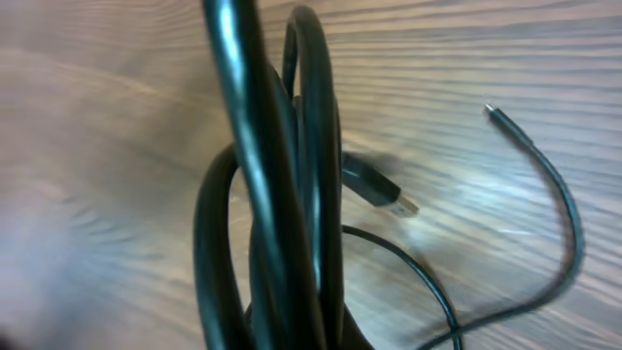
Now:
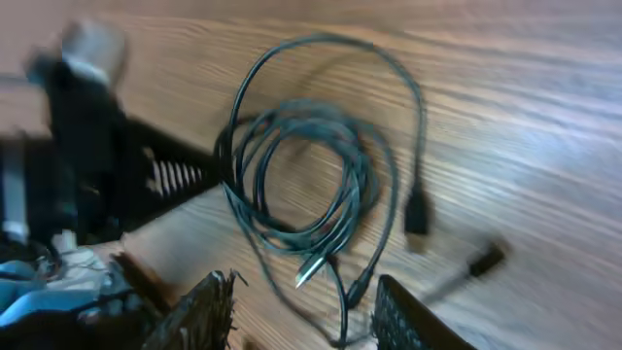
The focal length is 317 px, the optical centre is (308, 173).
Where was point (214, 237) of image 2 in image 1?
[116, 315]
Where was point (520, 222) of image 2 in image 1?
[414, 314]
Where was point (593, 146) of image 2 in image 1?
[467, 250]
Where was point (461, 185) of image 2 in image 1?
[366, 276]
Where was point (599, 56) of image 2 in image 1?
[468, 175]
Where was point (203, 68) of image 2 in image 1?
[126, 129]
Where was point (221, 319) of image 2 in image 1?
on the gripper
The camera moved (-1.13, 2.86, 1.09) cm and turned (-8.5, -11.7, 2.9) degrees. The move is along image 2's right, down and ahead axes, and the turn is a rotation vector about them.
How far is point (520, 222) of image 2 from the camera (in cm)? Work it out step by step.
Match in image 1: (414, 314)
Lens distortion: small
With the camera's turn undone = (414, 314) rotated by (8.5, 11.7, -2.9) degrees = (491, 264)
Parallax in y = 264 - 222 = 42 px
Pixels from centre = 264 - 173 = 91 px
Depth = (focal length * move down - pixels from centre * move ahead) / parallax = (317 * 2.86 - 91 * 1.09) / 42 = (906.62 - 99.19) / 42 = 807.43 / 42 = 19.2 cm
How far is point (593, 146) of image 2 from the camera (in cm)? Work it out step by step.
Match in image 1: (467, 250)
Lens distortion: small
With the camera's turn undone = (467, 250) rotated by (8.5, 11.7, -2.9) degrees = (556, 198)
Parallax in y = 198 - 146 = 52 px
Pixels from centre = 198 - 173 = 25 px
Depth = (focal length * move down - pixels from centre * move ahead) / parallax = (317 * 2.86 - 25 * 1.09) / 52 = (906.62 - 27.25) / 52 = 879.37 / 52 = 16.9 cm
